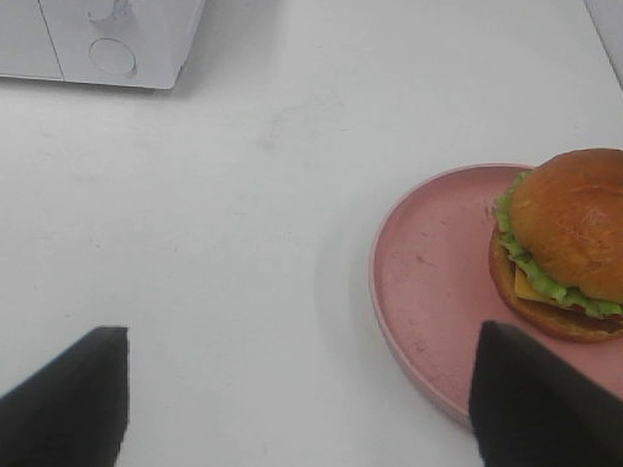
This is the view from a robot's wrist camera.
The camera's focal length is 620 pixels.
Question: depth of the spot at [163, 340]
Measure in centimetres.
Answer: About 38.7 centimetres

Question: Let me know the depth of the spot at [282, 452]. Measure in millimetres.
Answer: About 350 millimetres

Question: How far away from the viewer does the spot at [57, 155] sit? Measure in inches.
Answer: About 18.8 inches

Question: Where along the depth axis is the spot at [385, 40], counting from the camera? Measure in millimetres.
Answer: About 586 millimetres

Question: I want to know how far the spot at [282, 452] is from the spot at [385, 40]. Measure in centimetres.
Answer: About 39.7 centimetres

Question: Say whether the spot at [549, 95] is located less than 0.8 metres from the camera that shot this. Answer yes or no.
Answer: Yes

